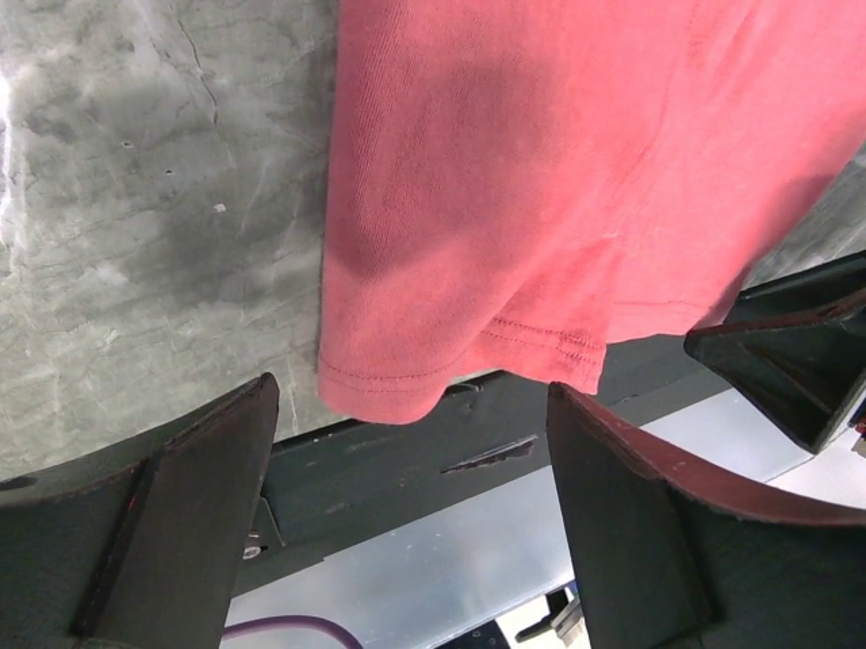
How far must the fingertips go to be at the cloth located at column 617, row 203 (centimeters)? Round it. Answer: 11 cm.
